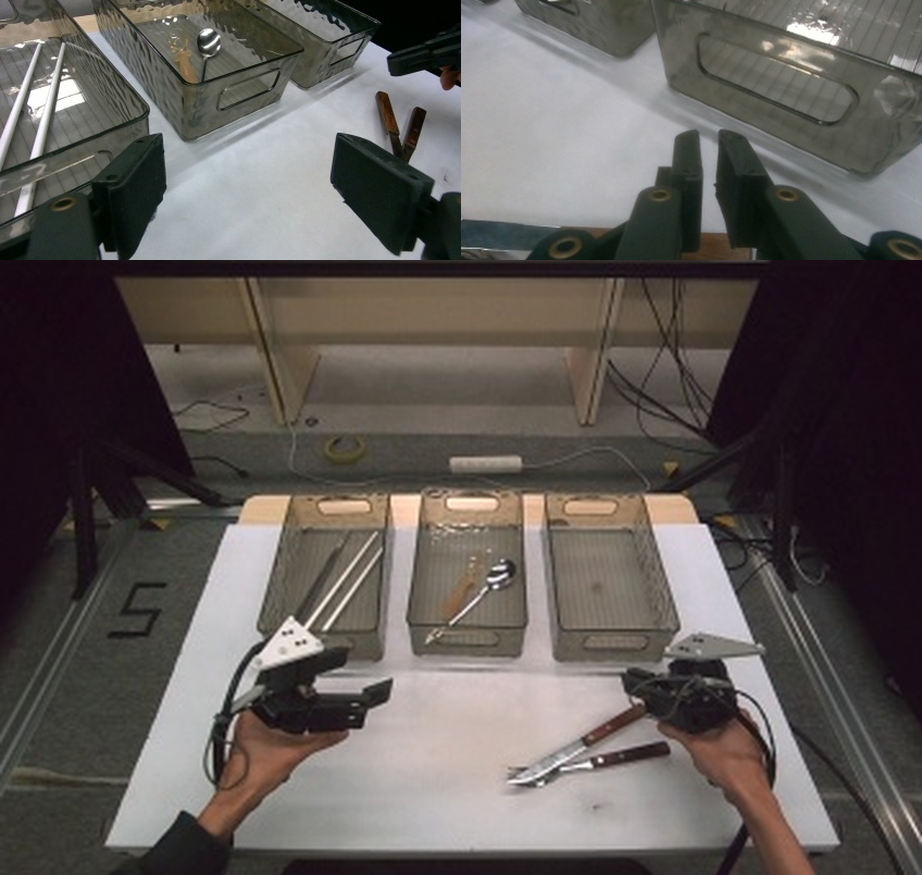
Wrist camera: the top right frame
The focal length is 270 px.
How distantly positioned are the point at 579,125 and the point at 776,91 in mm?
143

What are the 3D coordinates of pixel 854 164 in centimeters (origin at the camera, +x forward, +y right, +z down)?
(14.9, 8.9, 1.9)

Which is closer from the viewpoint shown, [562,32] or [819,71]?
[819,71]

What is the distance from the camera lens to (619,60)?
0.739ft

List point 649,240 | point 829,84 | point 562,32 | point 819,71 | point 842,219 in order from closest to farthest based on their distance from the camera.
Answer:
point 649,240 < point 819,71 < point 842,219 < point 829,84 < point 562,32

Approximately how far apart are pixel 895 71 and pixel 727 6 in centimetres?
16.5

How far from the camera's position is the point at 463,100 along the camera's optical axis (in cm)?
21.1

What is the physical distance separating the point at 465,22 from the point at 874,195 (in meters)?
0.382

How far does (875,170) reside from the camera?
14.6 centimetres

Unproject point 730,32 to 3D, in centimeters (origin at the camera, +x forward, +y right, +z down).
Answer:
(12.9, 1.8, -4.6)

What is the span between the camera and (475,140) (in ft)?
0.621

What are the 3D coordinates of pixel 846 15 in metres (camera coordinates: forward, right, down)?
(0.238, 0.134, -0.100)

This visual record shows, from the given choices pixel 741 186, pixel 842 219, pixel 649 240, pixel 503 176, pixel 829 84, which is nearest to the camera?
pixel 649 240

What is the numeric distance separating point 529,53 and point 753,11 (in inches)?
8.07

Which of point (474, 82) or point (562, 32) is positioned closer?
point (474, 82)

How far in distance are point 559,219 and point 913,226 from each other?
19.3cm

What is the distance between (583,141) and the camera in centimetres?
18.4

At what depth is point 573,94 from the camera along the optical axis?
0.208 meters

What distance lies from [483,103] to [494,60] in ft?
0.169

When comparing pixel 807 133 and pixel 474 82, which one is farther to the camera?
pixel 474 82

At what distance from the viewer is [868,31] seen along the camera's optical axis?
0.738 feet

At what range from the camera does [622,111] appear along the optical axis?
196mm

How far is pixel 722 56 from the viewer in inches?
8.58
